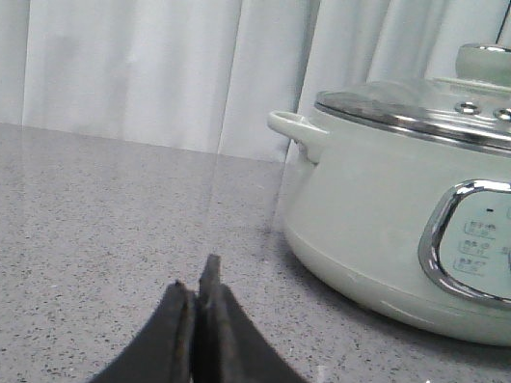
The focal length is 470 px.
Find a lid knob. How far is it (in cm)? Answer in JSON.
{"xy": [486, 63], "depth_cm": 34.2}
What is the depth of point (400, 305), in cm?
30.6
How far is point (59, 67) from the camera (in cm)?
73.3
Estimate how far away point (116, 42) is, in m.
0.725
